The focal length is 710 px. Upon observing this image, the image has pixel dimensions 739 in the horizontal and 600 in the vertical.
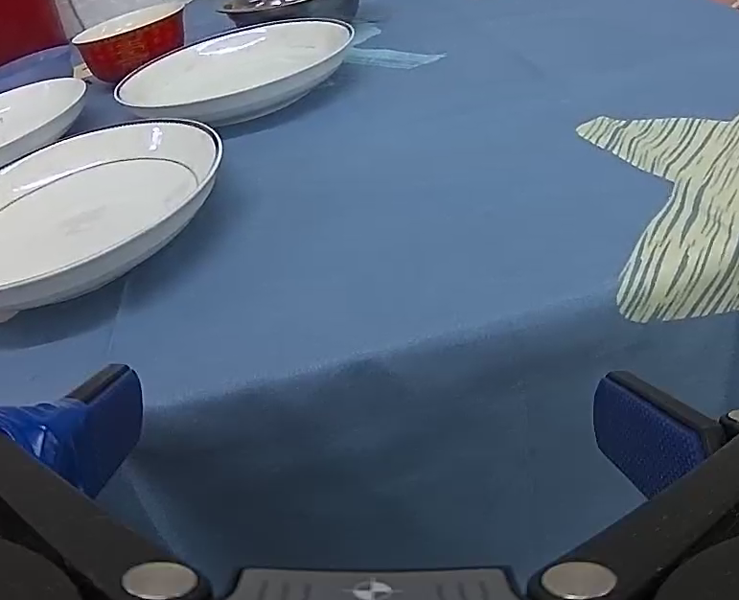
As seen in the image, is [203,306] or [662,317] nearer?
[662,317]

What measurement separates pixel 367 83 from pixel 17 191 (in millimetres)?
238

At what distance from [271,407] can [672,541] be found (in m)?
0.184

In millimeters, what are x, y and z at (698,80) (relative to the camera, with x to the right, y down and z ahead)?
(194, -124, 374)

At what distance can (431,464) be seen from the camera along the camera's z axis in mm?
250

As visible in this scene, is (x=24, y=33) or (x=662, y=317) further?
(x=24, y=33)

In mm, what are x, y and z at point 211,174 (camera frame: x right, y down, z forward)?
(-71, -55, 312)

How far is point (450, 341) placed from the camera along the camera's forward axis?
23.9 cm

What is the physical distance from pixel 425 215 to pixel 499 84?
0.154 meters

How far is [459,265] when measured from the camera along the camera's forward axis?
10.72 inches

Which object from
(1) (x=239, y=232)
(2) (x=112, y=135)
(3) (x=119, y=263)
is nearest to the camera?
(3) (x=119, y=263)

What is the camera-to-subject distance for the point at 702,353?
249 mm

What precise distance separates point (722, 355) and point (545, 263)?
0.259 feet

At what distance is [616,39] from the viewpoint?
0.455 meters

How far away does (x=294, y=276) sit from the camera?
0.287 m

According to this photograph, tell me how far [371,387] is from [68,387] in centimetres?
11.3

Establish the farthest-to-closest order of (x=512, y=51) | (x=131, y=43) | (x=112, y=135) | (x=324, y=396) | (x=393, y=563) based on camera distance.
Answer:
(x=131, y=43)
(x=512, y=51)
(x=112, y=135)
(x=393, y=563)
(x=324, y=396)

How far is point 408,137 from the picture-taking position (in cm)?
38.0

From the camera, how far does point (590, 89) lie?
38.9cm

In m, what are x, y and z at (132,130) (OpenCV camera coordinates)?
(-0.140, -0.096, 0.395)

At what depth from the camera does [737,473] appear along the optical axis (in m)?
0.075

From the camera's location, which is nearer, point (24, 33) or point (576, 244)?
point (576, 244)
